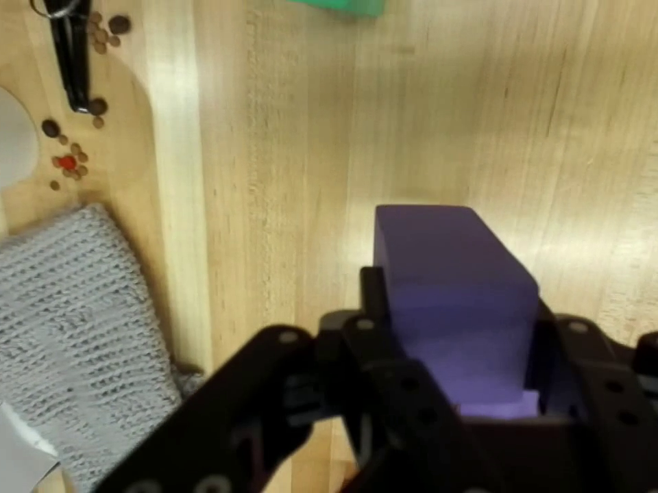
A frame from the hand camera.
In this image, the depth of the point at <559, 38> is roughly 20.6 centimeters.
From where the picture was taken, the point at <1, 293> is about 31.4 centimeters away.
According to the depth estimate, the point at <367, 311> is 13.4 centimeters from the camera.
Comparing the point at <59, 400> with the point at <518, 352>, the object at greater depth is the point at <59, 400>.
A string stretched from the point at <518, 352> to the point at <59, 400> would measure 31.2 centimeters.
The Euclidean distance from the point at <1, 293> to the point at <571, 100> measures 33.2 centimeters.
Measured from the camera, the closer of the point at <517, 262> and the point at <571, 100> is the point at <517, 262>.
